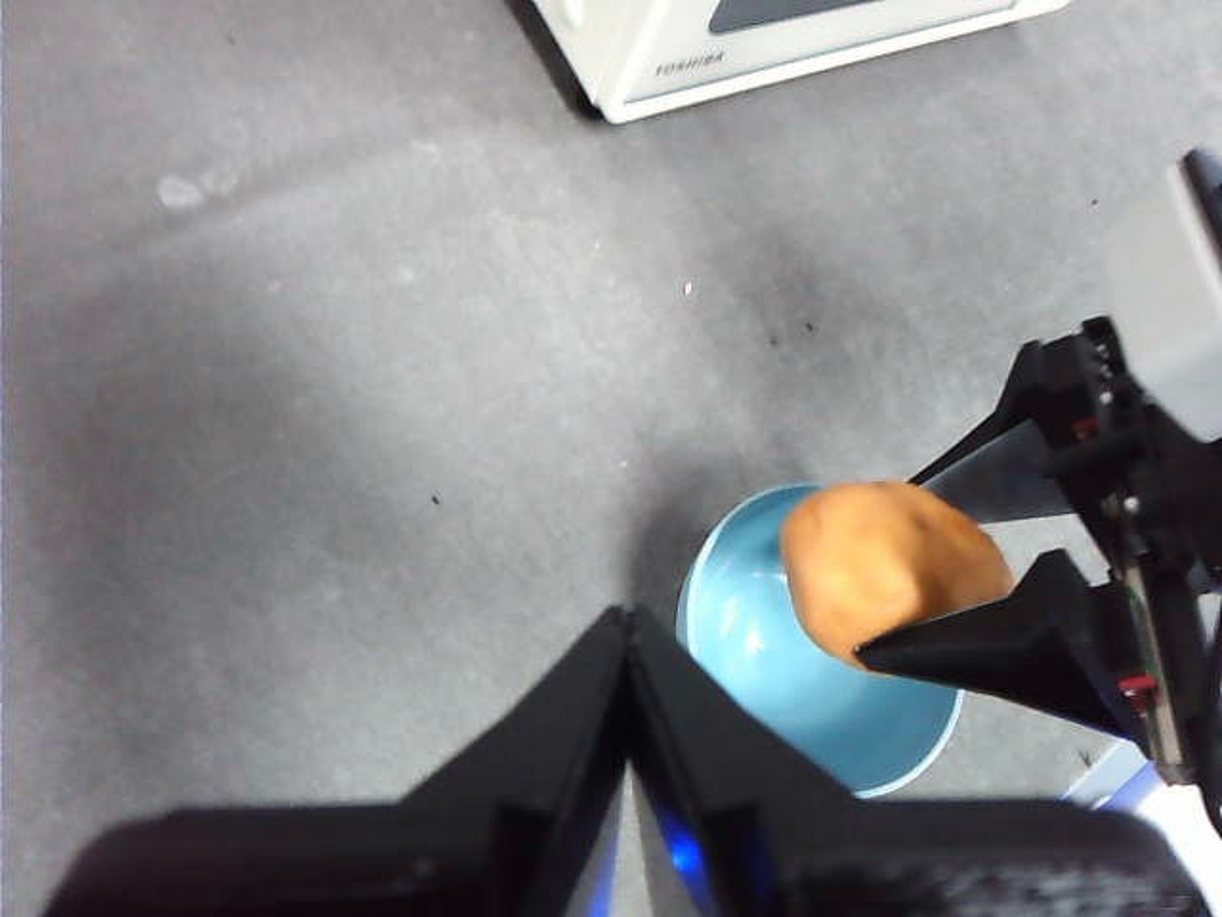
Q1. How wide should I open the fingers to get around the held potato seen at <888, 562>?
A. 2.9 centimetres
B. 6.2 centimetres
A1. B

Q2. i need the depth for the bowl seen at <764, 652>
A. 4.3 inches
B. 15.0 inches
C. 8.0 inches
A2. B

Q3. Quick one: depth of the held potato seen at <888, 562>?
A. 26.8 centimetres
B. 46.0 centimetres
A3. A

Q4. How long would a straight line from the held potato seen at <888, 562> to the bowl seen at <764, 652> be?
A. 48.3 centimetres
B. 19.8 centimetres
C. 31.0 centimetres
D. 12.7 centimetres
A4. D

